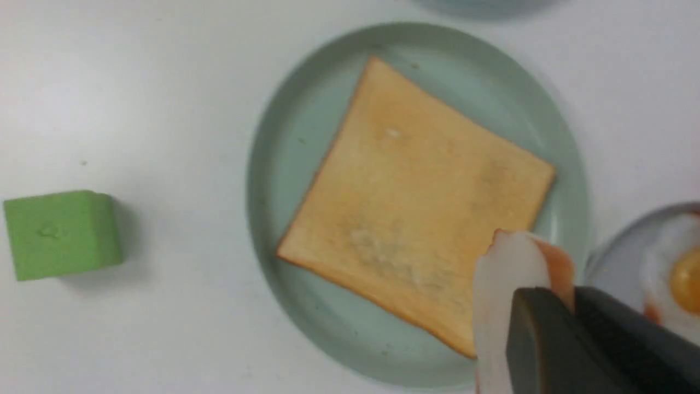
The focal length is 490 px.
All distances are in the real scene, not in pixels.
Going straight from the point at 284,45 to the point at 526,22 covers 14.6 cm.
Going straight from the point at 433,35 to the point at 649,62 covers 14.9 cm.
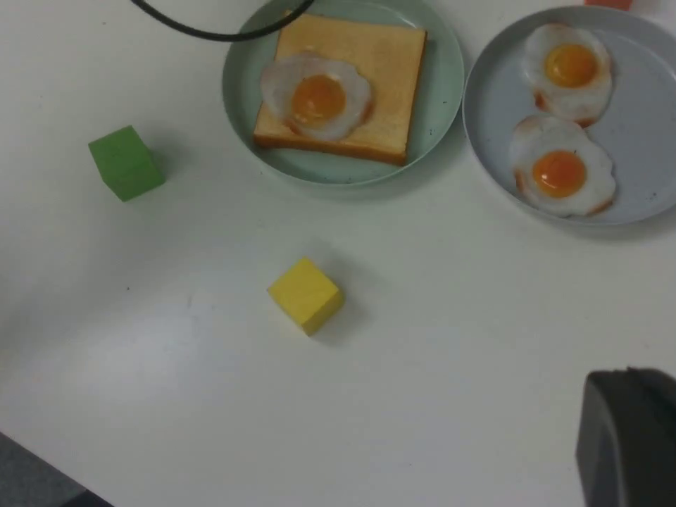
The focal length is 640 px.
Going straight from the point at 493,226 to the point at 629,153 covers 11.9 cm.
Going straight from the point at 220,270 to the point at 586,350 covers 26.5 cm.
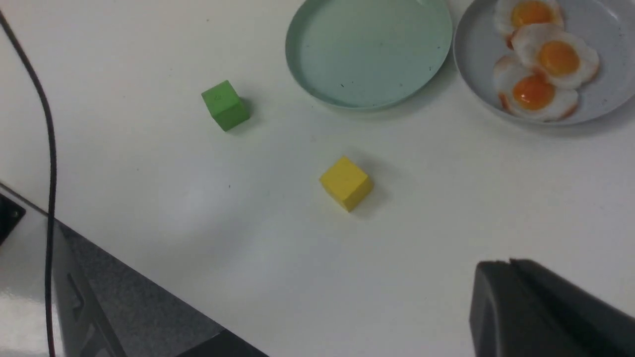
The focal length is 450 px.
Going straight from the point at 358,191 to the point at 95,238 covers 29.8 cm.
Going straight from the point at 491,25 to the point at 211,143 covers 33.9 cm.
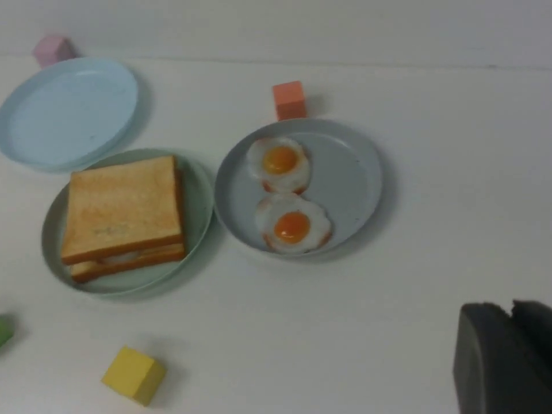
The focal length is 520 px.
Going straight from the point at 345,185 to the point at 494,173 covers 16.4 cm.
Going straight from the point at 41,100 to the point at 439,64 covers 53.0 cm.
